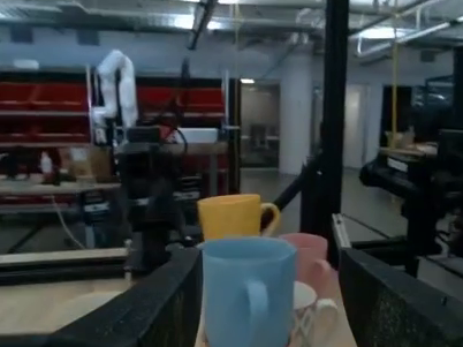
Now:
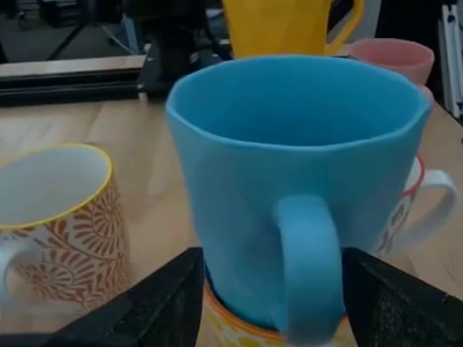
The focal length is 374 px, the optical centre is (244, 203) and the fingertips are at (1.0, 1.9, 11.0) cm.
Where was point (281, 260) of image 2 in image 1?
[248, 307]
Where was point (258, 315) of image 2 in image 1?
out of view
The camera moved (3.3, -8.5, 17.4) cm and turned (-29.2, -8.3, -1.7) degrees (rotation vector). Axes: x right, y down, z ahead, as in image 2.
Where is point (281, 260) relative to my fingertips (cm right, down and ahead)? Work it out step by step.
In image 1: (248, 307)
Lens distortion: small
Without the rotation = (248, 307) rotated by (29.2, 8.3, 1.7) degrees = (303, 113)
Disparity in y = 113 − 260 = -147 px
Pixels from centre = 113 − 203 = -90 px
Depth = (focal length × move down − pixels from centre × move ahead) / disparity = (374 × (-8.5) − (-90) × 17.4) / (-147) = (-3179 − (-1566)) / (-147) = -1613 / (-147) = 11.0 cm
Right of the camera = (x − centre x) × depth / focal length = (281 − 244) × 11.0 / 374 = 1.1 cm
Down from the camera = (y − centre y) × depth / focal length = (260 − 203) × 11.0 / 374 = 1.7 cm
Offset = (right, down, depth) − fingertips = (1.1, 1.7, 11.0) − (1.0, 1.9, 11.0) = (0.1, -0.2, 0.0) cm
Between the fingers? yes
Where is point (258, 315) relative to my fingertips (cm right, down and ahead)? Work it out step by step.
In image 1: out of view, so can't triangulate
Estimated depth ≈ 14.5 cm
Right of the camera = (x − centre x) × depth / focal length = (258 − 244) × 14.5 / 374 = 0.5 cm
Down from the camera = (y − centre y) × depth / focal length = (315 − 203) × 14.5 / 374 = 4.3 cm
Offset = (right, down, depth) − fingertips = (0.5, 4.3, 14.5) − (1.0, 1.9, 11.0) = (-0.5, 2.4, 3.5) cm
Between the fingers? no
